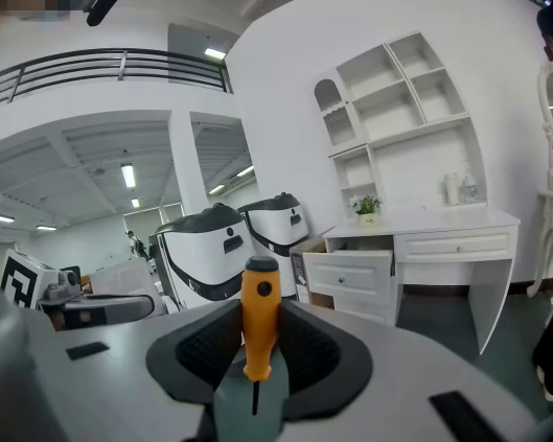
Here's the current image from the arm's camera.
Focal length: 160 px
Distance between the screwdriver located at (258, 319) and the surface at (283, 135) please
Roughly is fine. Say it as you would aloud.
seventy-three inches
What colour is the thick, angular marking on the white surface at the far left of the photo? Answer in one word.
Black
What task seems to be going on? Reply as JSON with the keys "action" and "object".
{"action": "holding", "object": "screwdriver"}
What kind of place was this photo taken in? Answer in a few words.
A large indoor room with white walls
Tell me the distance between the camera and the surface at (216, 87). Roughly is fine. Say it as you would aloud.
eighty inches
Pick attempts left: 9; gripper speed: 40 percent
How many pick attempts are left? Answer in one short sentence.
There are 9 pick attempts left.
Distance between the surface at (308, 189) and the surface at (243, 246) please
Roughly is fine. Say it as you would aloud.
thirty-eight inches
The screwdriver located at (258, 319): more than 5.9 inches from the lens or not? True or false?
false
